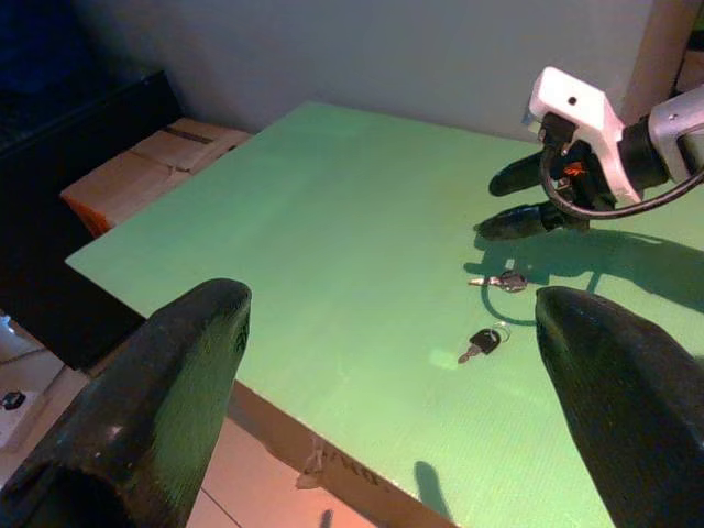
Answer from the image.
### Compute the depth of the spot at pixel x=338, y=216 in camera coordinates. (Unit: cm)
52.1 centimeters.

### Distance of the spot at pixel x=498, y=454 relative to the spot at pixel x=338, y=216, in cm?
30.8 centimeters.

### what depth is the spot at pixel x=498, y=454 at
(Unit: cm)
31.3 centimeters.

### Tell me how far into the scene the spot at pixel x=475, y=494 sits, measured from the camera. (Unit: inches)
11.7 inches.

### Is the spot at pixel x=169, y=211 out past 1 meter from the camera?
No.

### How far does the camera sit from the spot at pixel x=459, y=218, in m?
0.492 meters.

